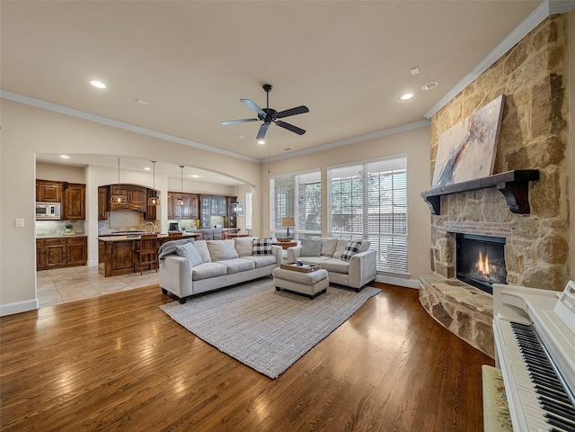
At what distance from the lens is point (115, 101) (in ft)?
11.7

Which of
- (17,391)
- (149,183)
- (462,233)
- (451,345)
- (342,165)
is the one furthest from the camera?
(149,183)

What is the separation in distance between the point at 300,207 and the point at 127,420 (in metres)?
5.25

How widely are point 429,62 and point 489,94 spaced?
2.64 ft

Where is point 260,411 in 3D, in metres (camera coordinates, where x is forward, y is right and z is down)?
(1.71, -0.19, 1.42)

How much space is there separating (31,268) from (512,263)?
6352 millimetres

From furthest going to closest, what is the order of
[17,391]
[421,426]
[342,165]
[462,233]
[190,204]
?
1. [190,204]
2. [342,165]
3. [462,233]
4. [17,391]
5. [421,426]

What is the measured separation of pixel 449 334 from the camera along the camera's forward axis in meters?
2.77

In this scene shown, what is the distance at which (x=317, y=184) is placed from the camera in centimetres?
605

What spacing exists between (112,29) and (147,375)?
3.18 meters

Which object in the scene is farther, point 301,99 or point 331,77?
point 301,99

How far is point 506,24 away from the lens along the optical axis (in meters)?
2.22

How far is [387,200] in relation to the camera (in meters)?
4.90

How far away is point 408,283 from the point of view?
4605 mm

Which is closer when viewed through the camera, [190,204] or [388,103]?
[388,103]

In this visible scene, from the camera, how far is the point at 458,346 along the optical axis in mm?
2506

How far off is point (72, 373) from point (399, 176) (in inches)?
213

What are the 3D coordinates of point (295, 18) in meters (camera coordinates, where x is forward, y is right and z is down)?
(2.09, 0.07, -1.74)

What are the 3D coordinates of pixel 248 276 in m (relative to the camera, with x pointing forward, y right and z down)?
(4.77, -0.79, 1.22)

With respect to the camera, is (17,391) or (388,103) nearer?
(17,391)

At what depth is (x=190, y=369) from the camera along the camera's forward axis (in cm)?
219

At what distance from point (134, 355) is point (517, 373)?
3014mm

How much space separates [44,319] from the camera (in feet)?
10.7
